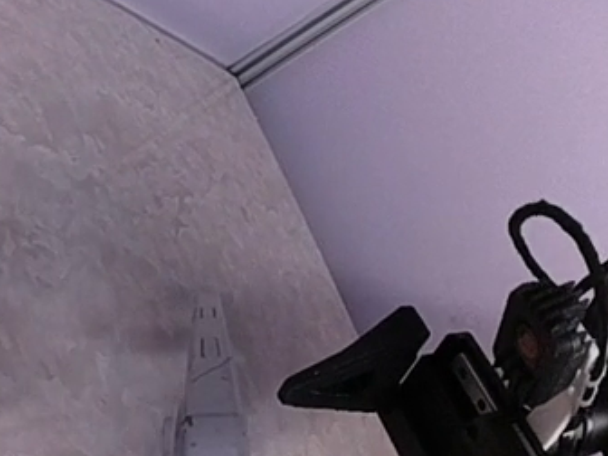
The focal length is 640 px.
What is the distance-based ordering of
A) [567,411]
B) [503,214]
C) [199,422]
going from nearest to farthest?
[199,422] → [567,411] → [503,214]

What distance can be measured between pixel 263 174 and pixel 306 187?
0.150 meters

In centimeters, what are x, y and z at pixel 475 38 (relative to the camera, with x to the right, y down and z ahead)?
(23.3, -25.1, 81.4)

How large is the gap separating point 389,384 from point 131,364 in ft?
0.489

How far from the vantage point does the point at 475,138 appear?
804 mm

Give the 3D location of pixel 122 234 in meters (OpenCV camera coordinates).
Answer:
(-0.120, 0.004, 0.411)

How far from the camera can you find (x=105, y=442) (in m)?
0.299

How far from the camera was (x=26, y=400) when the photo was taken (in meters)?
0.266

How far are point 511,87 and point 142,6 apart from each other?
468 millimetres

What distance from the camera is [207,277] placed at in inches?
19.28

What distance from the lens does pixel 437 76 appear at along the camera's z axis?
82.8 centimetres

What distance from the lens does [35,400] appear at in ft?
0.890

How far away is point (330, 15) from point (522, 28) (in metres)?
0.265

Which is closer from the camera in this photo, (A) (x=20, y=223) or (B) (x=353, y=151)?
(A) (x=20, y=223)

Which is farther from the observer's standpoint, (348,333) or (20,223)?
(348,333)

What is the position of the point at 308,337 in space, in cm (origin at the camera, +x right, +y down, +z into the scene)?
(0.5, 10.5, 61.2)

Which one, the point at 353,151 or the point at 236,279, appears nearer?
the point at 236,279

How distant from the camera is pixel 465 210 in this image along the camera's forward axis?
80.0 centimetres

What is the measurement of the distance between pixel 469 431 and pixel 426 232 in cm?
54.2

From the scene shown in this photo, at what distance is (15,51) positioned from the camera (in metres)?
0.399

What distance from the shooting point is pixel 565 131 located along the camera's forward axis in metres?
0.761

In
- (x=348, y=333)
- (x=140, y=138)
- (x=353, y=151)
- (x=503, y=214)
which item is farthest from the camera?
(x=353, y=151)

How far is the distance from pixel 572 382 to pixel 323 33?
0.719 metres
